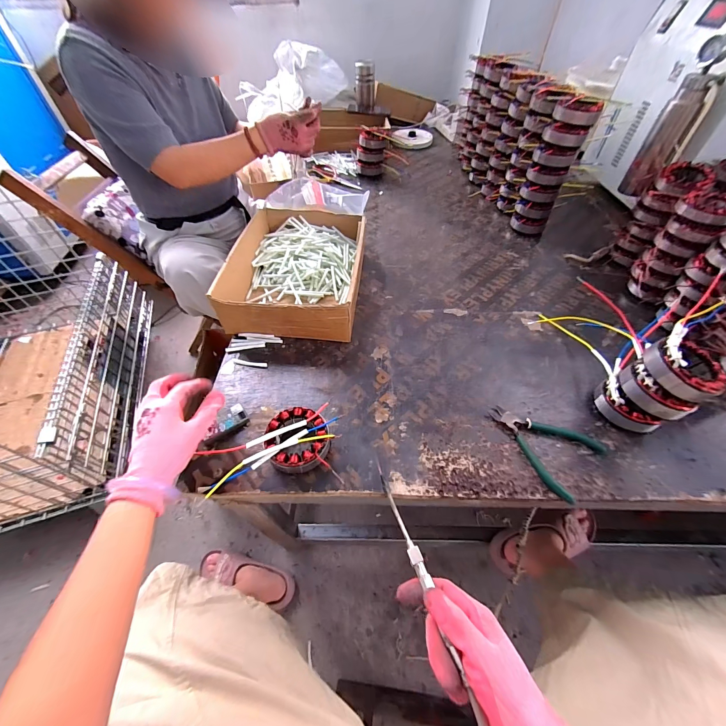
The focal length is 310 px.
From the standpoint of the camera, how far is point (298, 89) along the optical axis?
1.190m

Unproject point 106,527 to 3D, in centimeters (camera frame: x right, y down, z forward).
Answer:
(-24.3, 15.6, 29.6)

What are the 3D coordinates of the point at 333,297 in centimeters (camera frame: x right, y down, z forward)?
(-6.0, -13.4, 64.1)

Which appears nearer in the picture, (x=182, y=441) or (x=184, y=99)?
(x=182, y=441)

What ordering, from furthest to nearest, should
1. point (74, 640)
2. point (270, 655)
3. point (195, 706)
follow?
1. point (270, 655)
2. point (195, 706)
3. point (74, 640)

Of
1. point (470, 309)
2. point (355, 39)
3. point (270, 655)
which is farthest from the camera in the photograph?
point (355, 39)

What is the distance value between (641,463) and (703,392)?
0.122 m

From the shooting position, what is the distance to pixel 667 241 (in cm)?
57.4

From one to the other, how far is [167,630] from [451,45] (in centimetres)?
217.5

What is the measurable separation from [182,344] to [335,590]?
1062mm

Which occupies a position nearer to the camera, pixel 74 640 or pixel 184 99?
pixel 74 640

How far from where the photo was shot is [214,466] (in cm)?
42.9

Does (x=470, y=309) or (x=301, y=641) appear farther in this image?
(x=301, y=641)

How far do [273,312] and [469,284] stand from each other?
0.427 meters

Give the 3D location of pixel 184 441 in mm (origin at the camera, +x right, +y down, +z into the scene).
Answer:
(-206, 90, 361)

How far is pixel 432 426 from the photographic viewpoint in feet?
1.559

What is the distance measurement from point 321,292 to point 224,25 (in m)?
1.437

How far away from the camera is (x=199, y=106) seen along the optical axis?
0.776 meters

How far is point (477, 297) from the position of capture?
2.180 feet

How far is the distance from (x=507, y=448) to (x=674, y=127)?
2.538 feet

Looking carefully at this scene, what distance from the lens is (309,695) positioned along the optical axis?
39.9 cm

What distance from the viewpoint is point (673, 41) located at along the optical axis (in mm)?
692

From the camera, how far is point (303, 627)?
765mm
